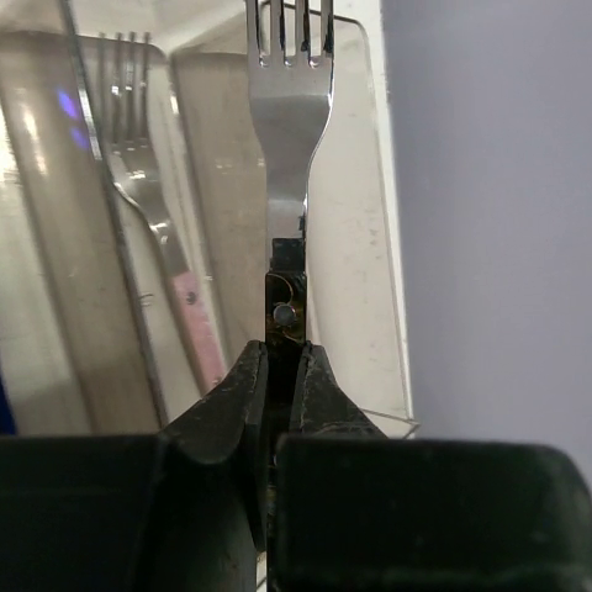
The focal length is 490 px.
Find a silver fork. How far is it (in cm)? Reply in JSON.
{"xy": [122, 99], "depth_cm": 20.8}
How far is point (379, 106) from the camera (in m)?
0.365
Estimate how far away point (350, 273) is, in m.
0.345
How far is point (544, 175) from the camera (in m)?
0.376
